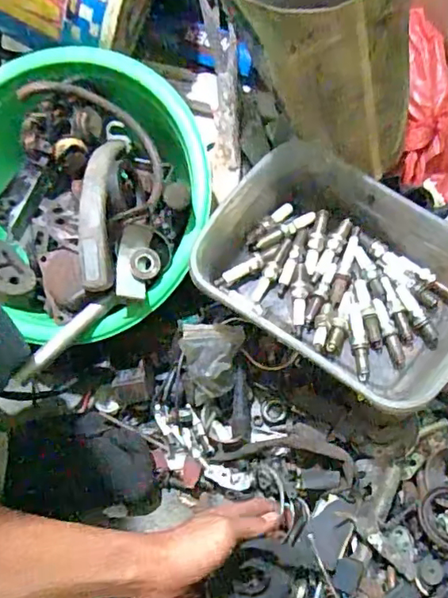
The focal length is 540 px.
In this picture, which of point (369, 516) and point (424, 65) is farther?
point (424, 65)

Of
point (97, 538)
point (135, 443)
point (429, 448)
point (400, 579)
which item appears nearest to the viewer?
point (97, 538)

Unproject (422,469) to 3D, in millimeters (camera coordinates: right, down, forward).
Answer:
(199, 171, 502)

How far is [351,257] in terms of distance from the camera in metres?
0.525

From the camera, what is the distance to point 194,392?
0.531m

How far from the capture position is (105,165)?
20.95 inches

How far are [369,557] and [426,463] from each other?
11.1 cm

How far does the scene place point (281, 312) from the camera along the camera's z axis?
1.696 feet

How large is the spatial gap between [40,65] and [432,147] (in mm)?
397

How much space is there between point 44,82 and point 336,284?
12.82 inches

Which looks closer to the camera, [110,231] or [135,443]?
[110,231]

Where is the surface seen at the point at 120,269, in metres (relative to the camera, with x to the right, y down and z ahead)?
(-0.088, -0.022, 0.499)

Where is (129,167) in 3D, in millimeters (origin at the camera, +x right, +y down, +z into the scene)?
(-87, -121, 558)

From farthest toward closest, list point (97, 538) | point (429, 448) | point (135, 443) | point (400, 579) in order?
point (135, 443), point (429, 448), point (400, 579), point (97, 538)

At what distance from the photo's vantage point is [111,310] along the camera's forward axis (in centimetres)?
51.1

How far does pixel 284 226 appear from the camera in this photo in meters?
0.539

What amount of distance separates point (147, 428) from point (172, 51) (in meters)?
0.433

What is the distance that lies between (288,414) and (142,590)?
0.742 ft

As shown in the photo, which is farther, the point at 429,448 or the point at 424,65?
the point at 424,65

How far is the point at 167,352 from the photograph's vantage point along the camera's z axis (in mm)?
560

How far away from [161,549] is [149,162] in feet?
1.223

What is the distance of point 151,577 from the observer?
0.393 m

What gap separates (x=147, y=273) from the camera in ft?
1.640
